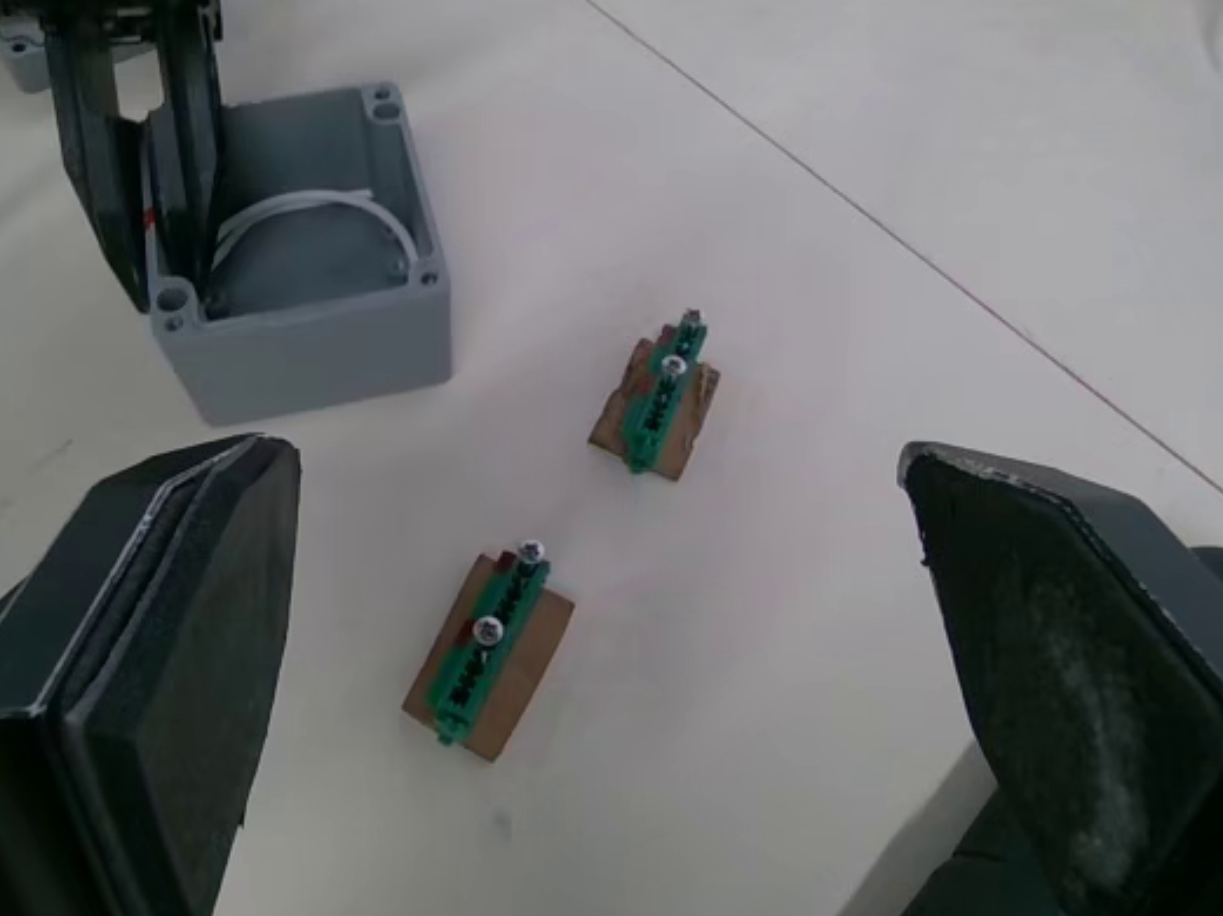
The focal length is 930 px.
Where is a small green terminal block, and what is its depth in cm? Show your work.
Position in the image: (508, 600)
Edge pixels: (438, 733), (535, 543)
Apparent span = √((535 - 438)² + (733 - 543)²) = 213 px
Real span ≈ 4.6 cm
Distance = focal length × real span / apparent span = 930 × 4.6 / 213 = 20.1 cm
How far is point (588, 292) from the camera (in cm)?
27.5
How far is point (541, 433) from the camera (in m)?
0.25
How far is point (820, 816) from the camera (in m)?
0.20
